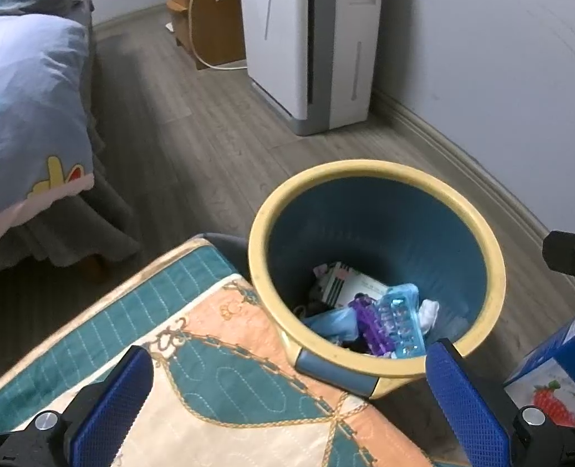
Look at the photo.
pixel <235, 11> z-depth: 109 cm
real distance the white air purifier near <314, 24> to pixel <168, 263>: 62 cm
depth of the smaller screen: not visible
